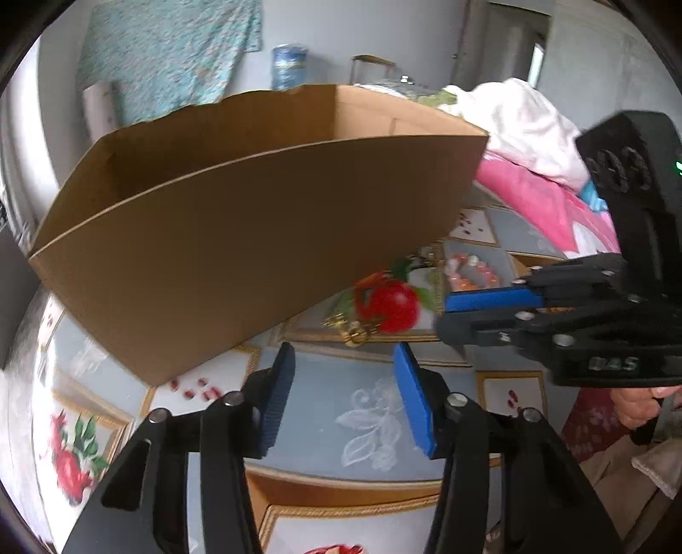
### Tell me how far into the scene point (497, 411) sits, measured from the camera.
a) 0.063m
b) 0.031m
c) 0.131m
c

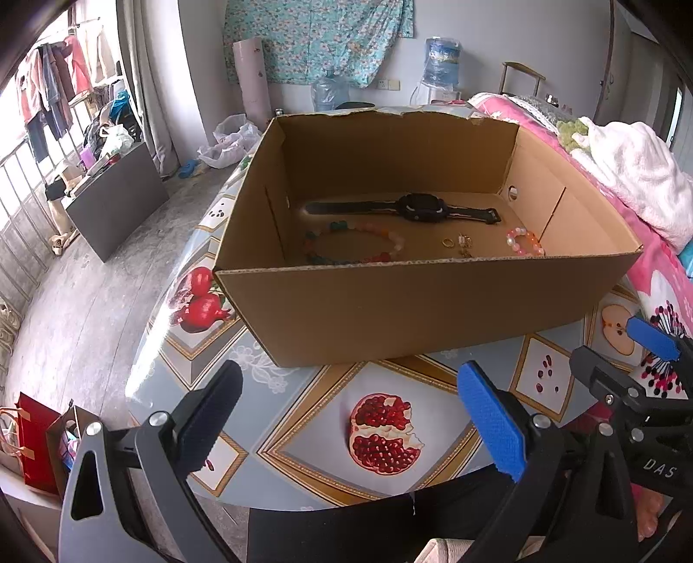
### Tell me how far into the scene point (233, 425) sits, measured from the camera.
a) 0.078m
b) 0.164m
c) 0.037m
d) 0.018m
b

